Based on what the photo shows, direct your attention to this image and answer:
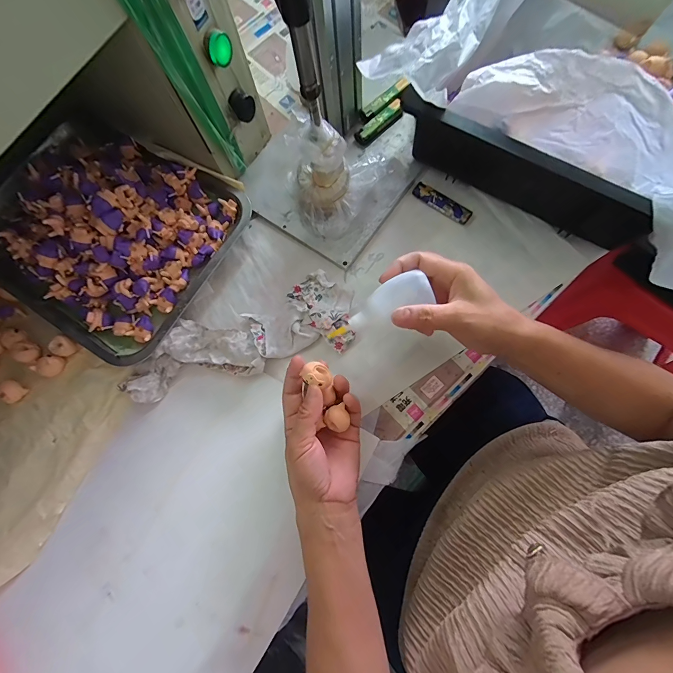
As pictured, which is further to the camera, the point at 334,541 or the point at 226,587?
the point at 226,587

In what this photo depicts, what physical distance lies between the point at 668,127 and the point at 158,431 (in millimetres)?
576

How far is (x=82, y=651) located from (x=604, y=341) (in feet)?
4.370

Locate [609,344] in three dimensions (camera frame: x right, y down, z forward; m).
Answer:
(0.854, 0.026, 1.031)

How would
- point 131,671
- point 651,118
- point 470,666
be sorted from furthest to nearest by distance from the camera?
point 131,671 → point 651,118 → point 470,666

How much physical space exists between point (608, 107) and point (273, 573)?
1.825 feet

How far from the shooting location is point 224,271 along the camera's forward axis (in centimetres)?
43.2

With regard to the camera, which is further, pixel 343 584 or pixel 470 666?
pixel 343 584

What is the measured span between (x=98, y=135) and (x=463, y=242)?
0.533 metres

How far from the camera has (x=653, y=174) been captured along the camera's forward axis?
0.996ft

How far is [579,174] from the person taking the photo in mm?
320

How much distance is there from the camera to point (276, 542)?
1.175 feet

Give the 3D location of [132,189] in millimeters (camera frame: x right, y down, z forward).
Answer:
(-245, -177, 396)

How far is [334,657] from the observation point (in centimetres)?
28.3

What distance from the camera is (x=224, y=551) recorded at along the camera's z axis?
35.6 cm

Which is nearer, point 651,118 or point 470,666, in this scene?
point 470,666

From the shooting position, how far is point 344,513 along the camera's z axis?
301mm

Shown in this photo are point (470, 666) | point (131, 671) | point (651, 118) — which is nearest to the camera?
point (470, 666)

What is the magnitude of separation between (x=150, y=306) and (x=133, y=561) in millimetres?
280

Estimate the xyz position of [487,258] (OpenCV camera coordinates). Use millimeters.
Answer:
(186, -96, 406)

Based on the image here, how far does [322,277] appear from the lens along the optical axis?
15.92 inches

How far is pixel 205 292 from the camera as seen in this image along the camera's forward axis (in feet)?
1.387

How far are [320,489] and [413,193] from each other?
37.1cm
